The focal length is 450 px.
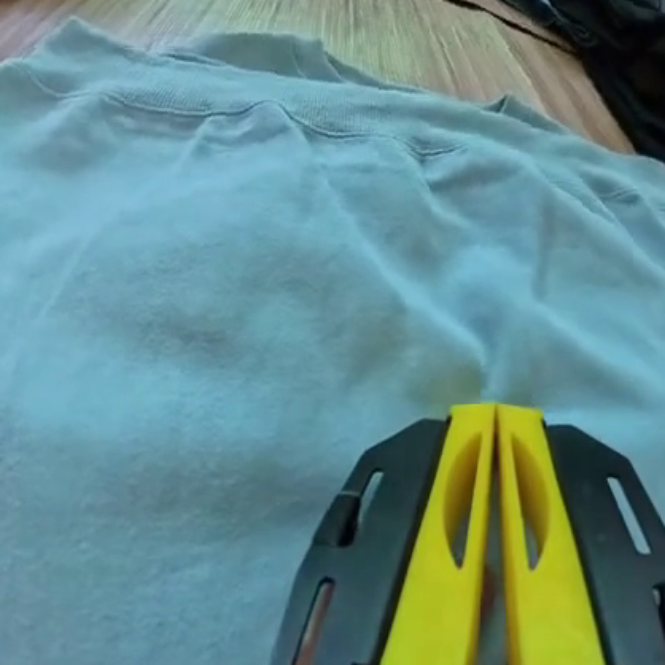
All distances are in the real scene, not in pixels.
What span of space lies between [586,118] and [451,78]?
245 mm

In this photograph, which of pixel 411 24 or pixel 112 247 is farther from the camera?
pixel 411 24

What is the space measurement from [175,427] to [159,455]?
15 millimetres

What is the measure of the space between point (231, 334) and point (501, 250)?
0.17 metres

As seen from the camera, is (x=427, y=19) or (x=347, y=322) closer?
(x=347, y=322)

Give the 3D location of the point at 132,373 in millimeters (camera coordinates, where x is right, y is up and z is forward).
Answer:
(-99, -16, 219)

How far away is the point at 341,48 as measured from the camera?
0.48 meters

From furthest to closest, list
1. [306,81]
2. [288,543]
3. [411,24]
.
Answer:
[411,24] > [306,81] > [288,543]

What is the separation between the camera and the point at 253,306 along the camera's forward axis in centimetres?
24.3

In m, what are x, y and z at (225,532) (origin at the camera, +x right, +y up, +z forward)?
(-0.051, -0.082, 0.185)

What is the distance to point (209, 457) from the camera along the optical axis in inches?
7.98

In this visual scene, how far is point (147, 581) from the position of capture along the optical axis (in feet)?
0.55

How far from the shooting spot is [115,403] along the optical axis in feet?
0.68

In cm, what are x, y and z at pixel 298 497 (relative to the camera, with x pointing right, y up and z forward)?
(-1.8, -7.3, 19.9)

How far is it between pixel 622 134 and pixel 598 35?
367 mm

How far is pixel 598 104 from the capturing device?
2.116 ft

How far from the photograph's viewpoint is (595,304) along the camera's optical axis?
0.868 ft

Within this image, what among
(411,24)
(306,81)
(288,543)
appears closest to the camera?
(288,543)

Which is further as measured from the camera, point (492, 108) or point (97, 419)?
point (492, 108)

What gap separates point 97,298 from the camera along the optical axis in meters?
0.23

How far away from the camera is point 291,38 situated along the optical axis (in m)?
0.41

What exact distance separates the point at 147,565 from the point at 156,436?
0.187ft

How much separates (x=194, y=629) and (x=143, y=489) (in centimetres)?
6.3
